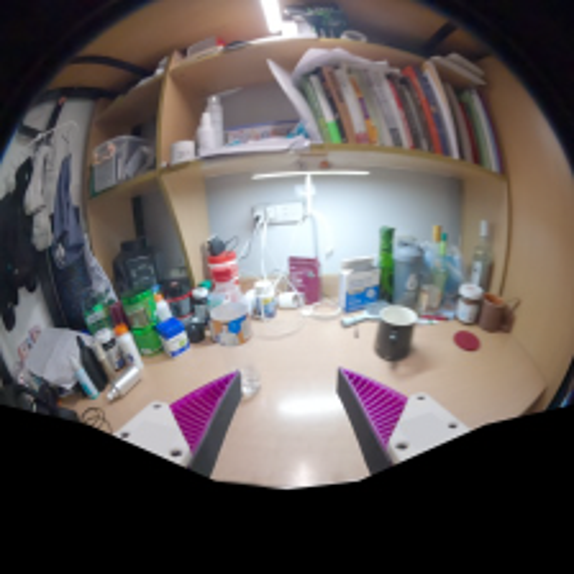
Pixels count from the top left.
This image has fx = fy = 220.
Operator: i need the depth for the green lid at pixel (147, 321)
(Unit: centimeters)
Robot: ~47.9 centimeters
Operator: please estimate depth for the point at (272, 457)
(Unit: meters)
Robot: ~0.266 meters
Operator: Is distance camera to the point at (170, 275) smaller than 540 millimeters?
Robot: no
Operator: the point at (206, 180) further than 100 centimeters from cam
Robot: no
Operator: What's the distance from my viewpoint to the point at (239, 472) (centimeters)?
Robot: ~23.5 centimeters
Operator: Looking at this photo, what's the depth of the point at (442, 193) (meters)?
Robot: ~0.733 meters
